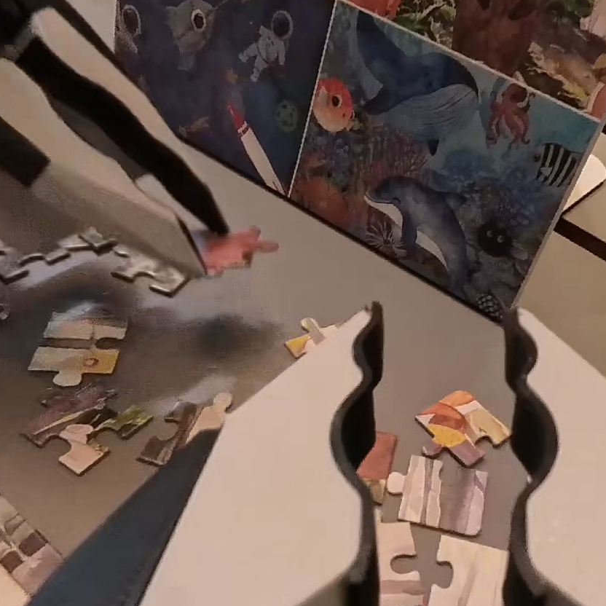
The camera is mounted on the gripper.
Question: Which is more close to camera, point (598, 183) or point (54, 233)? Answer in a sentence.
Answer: Out of point (598, 183) and point (54, 233), closest to the camera is point (54, 233).

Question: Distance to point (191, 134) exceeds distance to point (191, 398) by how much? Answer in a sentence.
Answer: The distance from the camera to point (191, 134) minus the distance to point (191, 398) comes out to 0.144 m.

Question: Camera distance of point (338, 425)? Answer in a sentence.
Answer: The distance from the camera to point (338, 425) is 0.094 m.

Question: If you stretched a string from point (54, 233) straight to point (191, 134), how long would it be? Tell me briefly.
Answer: Straight-line distance, point (54, 233) to point (191, 134): 0.173 m.

